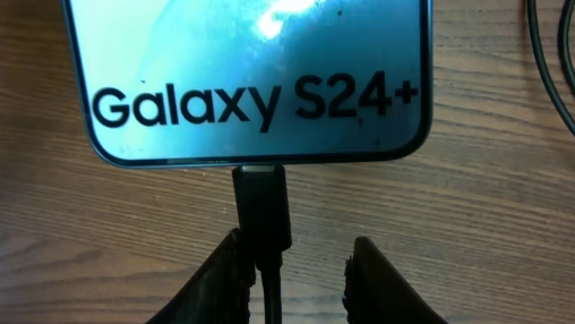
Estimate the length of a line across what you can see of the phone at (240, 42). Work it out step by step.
True span ≈ 7.3 cm
Edge pixels: (73, 42), (431, 42)
Span in the image = 431 − 73 = 358 px
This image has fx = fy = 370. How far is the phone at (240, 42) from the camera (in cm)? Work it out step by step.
Distance = focal length × true span / span in the image = 370 × 7.3 / 358 = 7.5 cm
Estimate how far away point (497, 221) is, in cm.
22.4
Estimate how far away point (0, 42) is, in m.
0.280
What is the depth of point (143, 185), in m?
0.262
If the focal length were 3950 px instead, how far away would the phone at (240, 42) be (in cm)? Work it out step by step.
Distance = focal length × true span / span in the image = 3950 × 7.3 / 358 = 80.5 cm
